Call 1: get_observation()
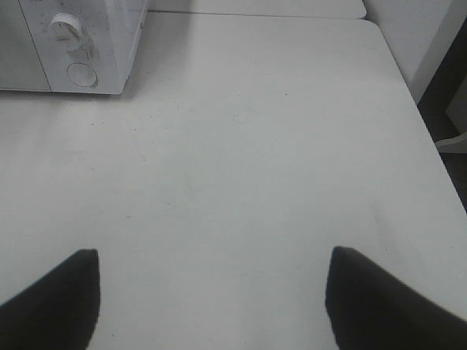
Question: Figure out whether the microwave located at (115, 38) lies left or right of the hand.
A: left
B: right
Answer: A

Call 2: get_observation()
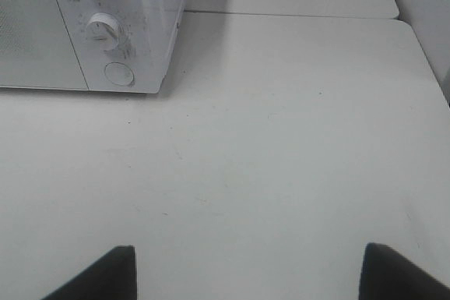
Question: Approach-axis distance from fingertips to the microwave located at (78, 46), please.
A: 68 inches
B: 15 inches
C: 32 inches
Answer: B

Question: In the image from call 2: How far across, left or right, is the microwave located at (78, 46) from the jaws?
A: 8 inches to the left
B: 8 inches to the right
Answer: A

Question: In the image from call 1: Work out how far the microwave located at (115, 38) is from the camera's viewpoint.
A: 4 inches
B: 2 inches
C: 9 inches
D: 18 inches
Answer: D

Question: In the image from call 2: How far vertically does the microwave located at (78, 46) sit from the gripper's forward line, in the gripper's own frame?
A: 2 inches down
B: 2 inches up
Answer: B

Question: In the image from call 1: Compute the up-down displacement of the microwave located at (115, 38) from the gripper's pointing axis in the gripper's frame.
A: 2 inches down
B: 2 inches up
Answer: B

